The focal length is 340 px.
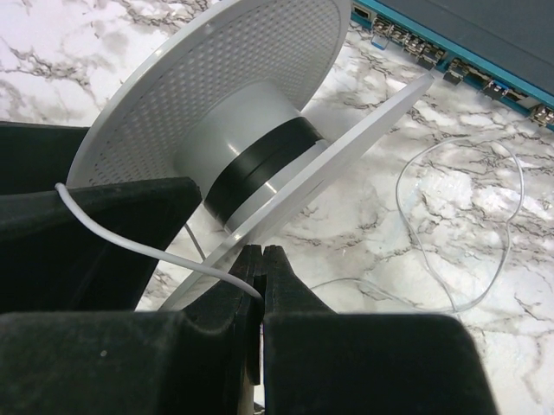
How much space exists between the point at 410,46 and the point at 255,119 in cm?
16.5

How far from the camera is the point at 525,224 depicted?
0.272 meters

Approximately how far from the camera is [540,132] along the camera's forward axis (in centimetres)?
26.4

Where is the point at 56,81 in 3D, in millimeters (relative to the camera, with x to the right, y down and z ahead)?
(-230, -132, 347)

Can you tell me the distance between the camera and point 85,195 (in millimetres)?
98

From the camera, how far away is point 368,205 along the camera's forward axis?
0.295 m

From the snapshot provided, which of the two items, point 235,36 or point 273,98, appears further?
point 273,98

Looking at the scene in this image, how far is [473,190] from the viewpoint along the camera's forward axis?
0.909ft

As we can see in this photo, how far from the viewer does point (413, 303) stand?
29.4cm

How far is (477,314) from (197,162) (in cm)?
26.3

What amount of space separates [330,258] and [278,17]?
0.698 ft

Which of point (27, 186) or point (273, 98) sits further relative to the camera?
point (273, 98)

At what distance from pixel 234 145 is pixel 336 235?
16.7 cm

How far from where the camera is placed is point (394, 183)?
0.289 meters

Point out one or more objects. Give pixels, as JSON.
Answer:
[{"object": "cable", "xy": [128, 243]}]

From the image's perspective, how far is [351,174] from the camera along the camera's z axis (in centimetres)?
29.6

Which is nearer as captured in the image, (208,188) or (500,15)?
(208,188)

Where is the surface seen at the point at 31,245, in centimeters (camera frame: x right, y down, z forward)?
(-6.3, 0.9, 8.5)
